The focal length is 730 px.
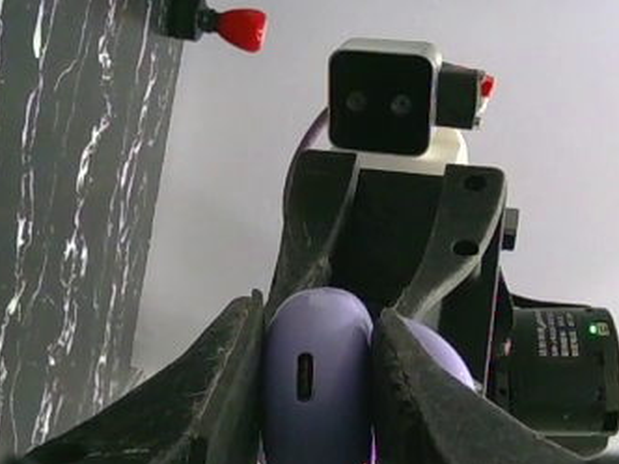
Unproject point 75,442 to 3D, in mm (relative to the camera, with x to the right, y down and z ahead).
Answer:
(-25, 23, 79)

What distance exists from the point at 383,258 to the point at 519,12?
528 mm

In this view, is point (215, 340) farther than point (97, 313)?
No

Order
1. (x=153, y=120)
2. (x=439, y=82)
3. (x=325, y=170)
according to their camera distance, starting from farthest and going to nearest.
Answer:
(x=153, y=120) > (x=439, y=82) > (x=325, y=170)

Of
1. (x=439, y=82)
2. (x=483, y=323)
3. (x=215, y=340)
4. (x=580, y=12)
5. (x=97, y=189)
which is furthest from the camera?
(x=580, y=12)

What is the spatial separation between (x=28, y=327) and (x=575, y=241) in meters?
0.54

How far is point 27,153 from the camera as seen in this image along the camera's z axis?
357 millimetres

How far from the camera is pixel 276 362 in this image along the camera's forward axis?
0.14 metres

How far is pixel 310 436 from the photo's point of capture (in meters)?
0.13

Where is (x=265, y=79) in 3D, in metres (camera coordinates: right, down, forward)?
(-0.043, -0.150, 0.718)

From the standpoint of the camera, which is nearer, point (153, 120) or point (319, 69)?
point (153, 120)

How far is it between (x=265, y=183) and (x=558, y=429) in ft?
1.57

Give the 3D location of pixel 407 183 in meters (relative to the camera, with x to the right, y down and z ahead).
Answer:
(0.036, -0.018, 0.266)

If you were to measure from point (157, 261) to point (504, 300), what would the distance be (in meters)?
0.50

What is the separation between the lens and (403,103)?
290mm

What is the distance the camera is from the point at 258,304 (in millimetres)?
146

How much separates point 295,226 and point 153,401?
0.15 m

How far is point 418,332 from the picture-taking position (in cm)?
14.5

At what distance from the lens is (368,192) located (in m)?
0.27

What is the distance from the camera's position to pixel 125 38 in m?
0.49

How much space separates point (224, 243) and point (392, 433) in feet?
2.17

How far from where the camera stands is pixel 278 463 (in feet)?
0.43

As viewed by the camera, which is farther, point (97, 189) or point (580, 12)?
point (580, 12)
